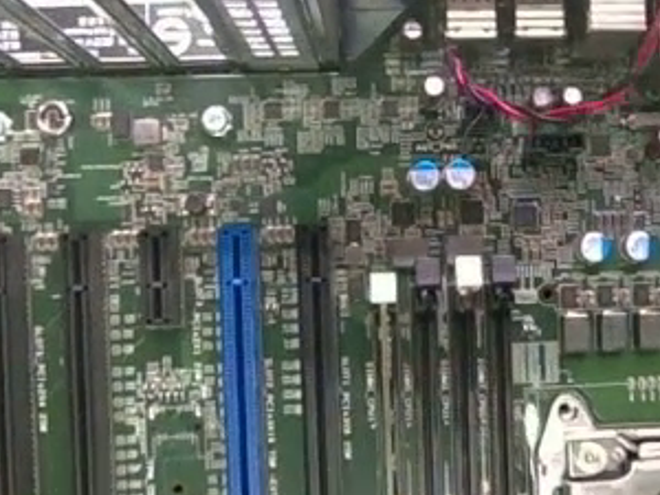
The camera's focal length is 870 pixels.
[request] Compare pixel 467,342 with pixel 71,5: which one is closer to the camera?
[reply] pixel 71,5
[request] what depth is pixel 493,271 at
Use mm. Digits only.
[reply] 218
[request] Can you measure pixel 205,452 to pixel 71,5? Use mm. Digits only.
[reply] 117
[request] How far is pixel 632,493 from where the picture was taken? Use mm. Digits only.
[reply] 223
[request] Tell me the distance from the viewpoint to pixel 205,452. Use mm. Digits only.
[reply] 240
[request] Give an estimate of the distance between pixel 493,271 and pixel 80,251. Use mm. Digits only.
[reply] 108
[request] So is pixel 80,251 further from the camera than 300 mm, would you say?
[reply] No
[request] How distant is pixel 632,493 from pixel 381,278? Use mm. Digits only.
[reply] 91
